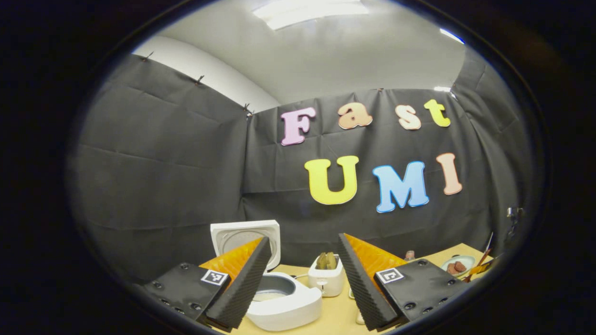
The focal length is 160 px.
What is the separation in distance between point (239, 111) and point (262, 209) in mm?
1063

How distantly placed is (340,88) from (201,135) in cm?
257.0

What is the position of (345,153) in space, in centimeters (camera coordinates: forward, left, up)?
(95.2, -30.5, 10.1)

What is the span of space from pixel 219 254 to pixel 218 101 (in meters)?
1.270

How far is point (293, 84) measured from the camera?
8.460 ft

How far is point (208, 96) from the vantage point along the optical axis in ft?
3.161

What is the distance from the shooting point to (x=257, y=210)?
1.070 meters

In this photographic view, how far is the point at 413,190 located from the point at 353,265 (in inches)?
35.66

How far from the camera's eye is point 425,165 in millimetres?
696

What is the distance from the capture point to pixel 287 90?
2796 mm

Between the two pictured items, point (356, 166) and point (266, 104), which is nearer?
point (356, 166)

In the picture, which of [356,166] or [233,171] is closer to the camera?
[356,166]

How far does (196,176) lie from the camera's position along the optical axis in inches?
32.45

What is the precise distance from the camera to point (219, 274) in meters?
0.065

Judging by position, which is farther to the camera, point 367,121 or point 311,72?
point 311,72

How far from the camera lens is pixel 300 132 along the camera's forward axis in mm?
1147

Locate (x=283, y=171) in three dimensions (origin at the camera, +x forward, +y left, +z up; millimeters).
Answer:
(1093, 102, -29)

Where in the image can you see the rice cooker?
(282,302)
